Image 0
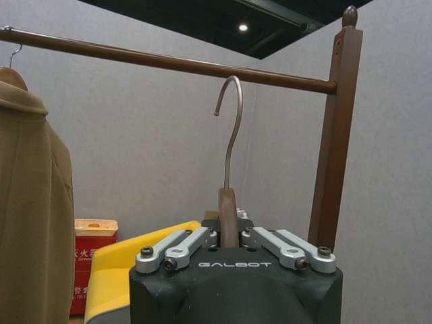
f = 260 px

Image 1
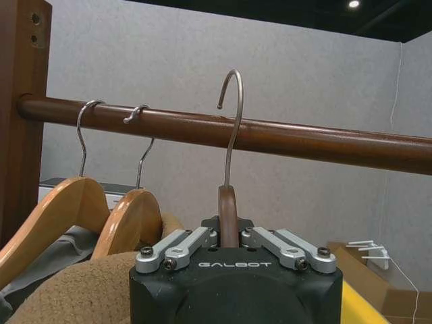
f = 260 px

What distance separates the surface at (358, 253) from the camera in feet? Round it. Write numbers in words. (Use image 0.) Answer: Four feet.
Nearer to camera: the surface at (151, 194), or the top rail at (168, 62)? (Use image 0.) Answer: The top rail at (168, 62).
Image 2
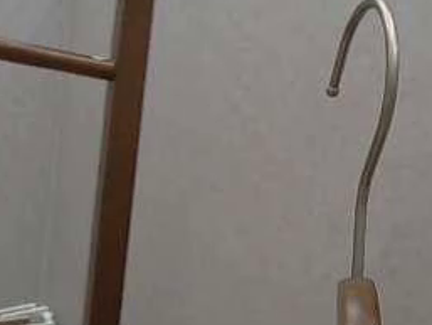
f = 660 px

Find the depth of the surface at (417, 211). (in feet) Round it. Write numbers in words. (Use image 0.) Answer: Four feet.
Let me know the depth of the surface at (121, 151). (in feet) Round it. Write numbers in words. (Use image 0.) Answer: Seven feet.
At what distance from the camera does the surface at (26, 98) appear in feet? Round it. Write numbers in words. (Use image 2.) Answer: Eight feet.
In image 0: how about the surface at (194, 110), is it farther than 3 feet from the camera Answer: Yes.
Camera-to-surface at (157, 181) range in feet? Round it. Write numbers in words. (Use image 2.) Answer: Seven feet.
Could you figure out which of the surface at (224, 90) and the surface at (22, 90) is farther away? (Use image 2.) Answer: The surface at (22, 90).
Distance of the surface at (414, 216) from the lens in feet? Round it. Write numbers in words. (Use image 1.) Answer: Three feet.
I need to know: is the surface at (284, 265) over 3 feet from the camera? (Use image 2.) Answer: Yes.
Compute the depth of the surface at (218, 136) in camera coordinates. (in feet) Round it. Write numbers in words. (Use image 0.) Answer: Seven feet.
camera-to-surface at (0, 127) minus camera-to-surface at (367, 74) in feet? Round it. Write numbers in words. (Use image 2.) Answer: Three feet.
